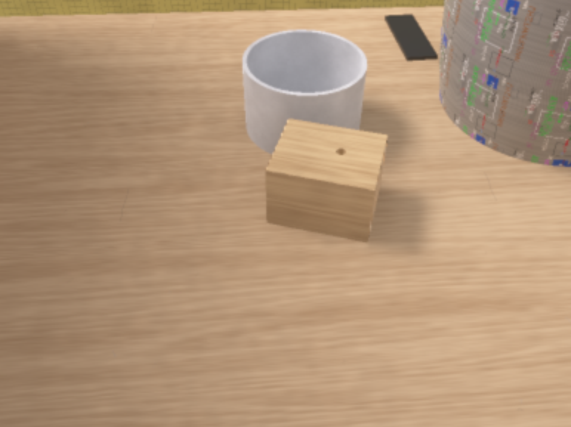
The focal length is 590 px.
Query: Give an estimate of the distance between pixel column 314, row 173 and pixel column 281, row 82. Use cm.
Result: 17.6 cm
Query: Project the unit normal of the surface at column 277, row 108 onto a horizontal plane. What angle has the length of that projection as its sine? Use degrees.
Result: 90°
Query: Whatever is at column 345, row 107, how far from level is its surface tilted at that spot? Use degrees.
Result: 89°
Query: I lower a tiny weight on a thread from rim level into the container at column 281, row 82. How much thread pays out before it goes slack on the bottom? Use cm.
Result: 6.2 cm
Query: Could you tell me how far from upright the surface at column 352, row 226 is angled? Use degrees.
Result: 0°
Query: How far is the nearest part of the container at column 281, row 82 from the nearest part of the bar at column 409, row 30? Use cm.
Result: 10.6 cm
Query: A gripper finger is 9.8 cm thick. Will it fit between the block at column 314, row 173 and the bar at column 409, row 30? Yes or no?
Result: yes
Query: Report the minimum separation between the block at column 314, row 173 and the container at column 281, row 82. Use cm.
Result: 1.3 cm
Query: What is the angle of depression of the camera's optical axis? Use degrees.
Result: 45°
